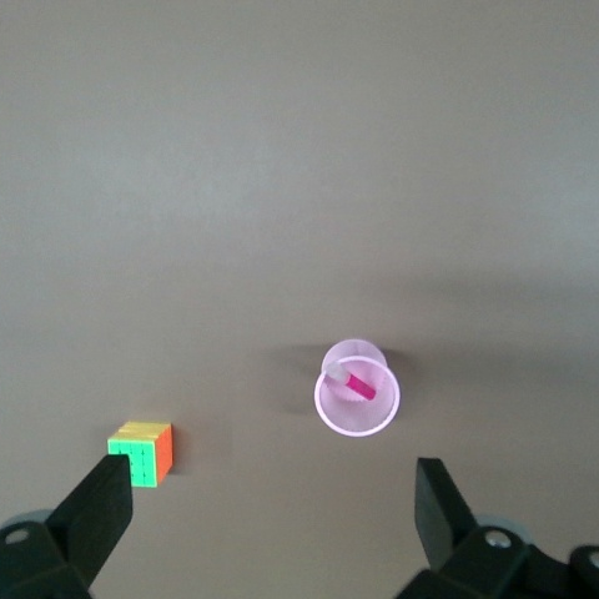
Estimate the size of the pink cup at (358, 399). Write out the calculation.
True size ~ 11.5 cm
Edges: (332, 347), (375, 432)
Size in pixels = sqrt((375 - 332)**2 + (432 - 347)**2) = 95 px
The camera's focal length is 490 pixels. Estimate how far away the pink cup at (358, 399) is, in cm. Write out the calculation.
Depth = focal length * true size / size in pixels = 490 * 11.5 / 95 = 59.3 cm
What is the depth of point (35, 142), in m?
0.607
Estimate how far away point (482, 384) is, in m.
0.603
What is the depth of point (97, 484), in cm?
12.9
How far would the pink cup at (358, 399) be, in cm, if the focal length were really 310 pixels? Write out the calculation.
Depth = focal length * true size / size in pixels = 310 * 11.5 / 95 = 37.5 cm
